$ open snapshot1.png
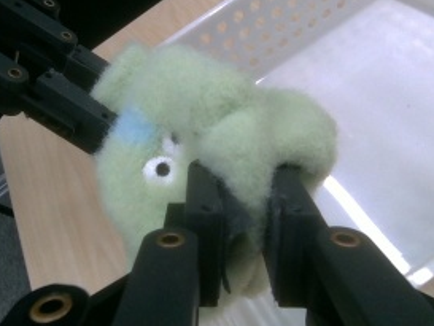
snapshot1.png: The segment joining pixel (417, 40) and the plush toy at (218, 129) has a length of 266 millimetres.
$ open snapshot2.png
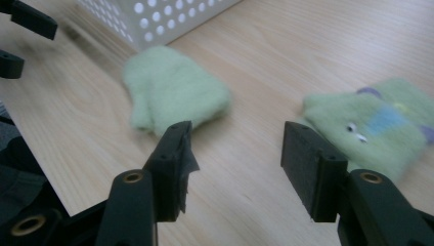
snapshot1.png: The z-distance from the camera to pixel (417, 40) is 278 millimetres.
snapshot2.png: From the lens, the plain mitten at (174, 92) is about 185 millimetres away.
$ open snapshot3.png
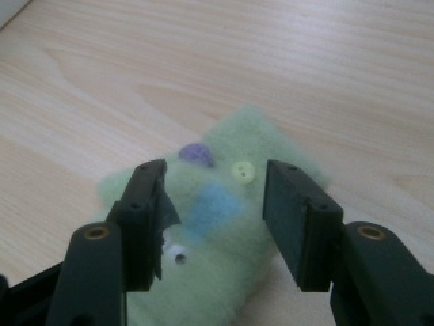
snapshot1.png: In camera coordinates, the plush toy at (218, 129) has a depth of 83 millimetres.
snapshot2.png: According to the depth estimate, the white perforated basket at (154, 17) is 222 millimetres from the camera.
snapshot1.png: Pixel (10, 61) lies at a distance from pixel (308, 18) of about 239 millimetres.
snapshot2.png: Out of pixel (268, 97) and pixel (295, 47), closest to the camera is pixel (268, 97).
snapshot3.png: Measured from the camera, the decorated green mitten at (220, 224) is 127 millimetres away.
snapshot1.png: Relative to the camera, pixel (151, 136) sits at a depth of 95 millimetres.
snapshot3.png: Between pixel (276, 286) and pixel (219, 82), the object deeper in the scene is pixel (219, 82).
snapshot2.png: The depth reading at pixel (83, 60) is 255 millimetres.
